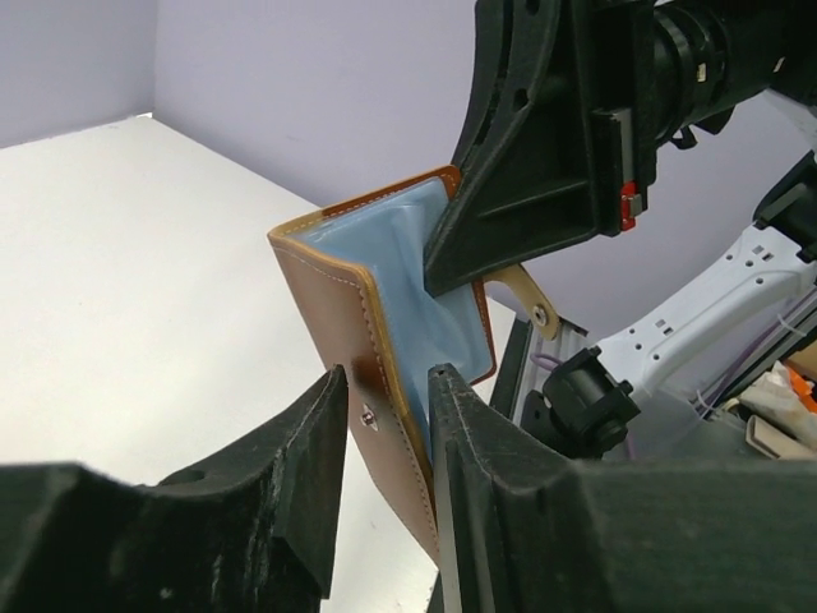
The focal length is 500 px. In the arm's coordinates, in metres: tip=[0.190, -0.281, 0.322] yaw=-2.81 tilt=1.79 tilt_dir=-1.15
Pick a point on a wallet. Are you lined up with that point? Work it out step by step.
Wallet: pixel (359, 313)
Spot straight below the gripper: (390, 375)
Offset right in the image ~ -0.015 m
Offset up in the image ~ 0.004 m
Image right, in the arm's axes = (cos(yaw), sin(yaw)) = (cos(-2.81), sin(-2.81)) = (-0.946, -0.326)
Image up, in the arm's axes = (-sin(yaw), cos(yaw)) = (0.326, -0.946)
Move = offset right * image right + offset up * image up = -0.015 * (-0.946, -0.326) + 0.004 * (0.326, -0.946) = (0.015, 0.001) m
New position = tip + move = (0.190, -0.281) + (0.015, 0.001) = (0.205, -0.280) m
Length of the move = sqrt(0.015**2 + 0.001**2) = 0.015 m
Lined up (within 0.02 m)? 0.015 < 0.02, so yes
